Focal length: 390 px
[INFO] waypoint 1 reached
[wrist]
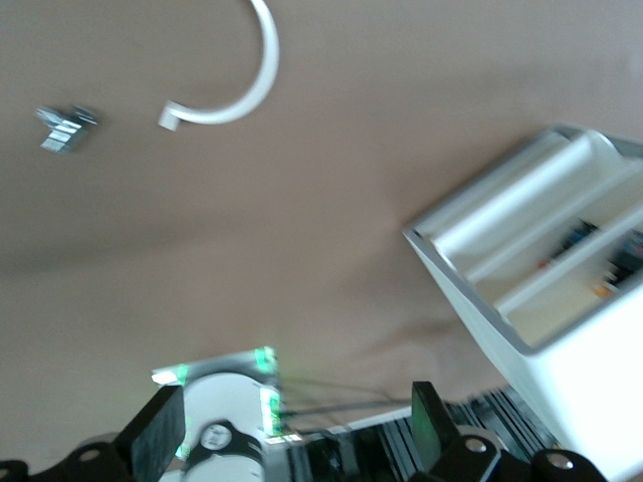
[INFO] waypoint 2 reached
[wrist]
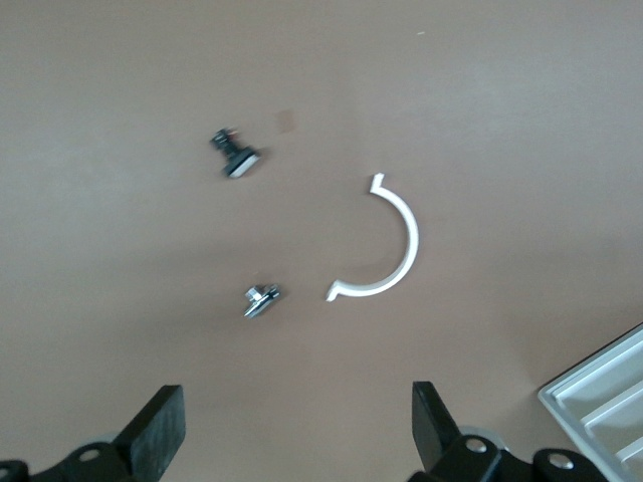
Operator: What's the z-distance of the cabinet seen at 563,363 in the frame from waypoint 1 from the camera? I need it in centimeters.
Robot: 35.4
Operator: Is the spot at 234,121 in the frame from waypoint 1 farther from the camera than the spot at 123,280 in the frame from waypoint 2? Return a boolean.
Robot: false
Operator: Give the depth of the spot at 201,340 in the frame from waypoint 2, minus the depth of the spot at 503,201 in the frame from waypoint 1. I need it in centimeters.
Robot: 9.7
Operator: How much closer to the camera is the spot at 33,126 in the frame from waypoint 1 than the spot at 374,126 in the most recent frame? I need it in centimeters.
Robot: 11.7
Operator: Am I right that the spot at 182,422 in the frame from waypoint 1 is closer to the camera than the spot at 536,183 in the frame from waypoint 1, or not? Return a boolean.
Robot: true
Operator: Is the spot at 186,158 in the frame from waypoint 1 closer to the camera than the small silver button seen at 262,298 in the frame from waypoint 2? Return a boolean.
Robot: true
